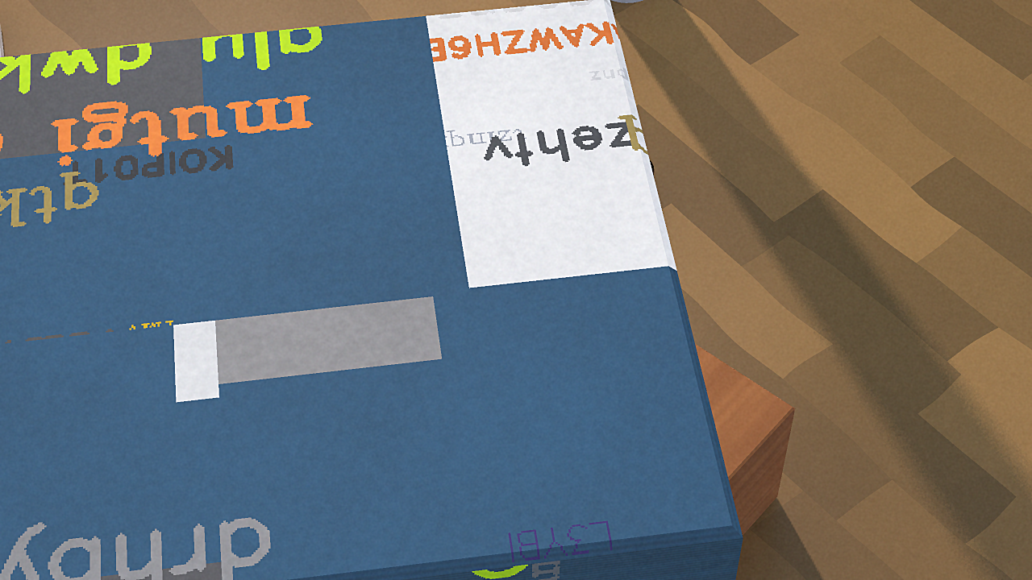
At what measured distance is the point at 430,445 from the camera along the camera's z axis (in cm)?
15.5

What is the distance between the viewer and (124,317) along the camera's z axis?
16.3cm

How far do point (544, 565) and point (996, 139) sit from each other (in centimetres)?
26.3

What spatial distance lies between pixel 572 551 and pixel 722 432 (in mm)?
163

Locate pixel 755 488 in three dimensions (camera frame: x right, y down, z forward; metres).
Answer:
(0.041, 0.034, 0.320)

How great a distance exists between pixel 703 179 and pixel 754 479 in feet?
0.278

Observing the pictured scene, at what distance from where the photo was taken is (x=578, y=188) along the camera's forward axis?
0.172 m

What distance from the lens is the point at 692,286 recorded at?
14.36 inches

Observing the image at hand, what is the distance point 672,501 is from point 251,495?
0.111 feet

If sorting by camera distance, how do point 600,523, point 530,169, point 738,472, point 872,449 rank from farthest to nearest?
point 872,449, point 738,472, point 530,169, point 600,523

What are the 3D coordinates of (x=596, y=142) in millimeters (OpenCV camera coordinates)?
(7, -14, 176)

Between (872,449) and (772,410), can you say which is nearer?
(772,410)

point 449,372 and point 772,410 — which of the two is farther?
point 772,410

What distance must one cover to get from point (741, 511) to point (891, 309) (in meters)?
0.062

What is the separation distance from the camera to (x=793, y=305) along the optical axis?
14.25 inches

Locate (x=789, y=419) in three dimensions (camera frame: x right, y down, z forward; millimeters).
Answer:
(45, 21, 314)

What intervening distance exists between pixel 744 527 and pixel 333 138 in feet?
0.561

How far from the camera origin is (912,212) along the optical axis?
37.6 centimetres

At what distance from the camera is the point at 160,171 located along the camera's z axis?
174 mm

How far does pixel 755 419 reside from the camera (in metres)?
0.312

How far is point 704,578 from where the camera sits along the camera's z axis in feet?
0.508

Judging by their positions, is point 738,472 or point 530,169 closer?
point 530,169

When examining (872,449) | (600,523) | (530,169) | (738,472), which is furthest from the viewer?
(872,449)
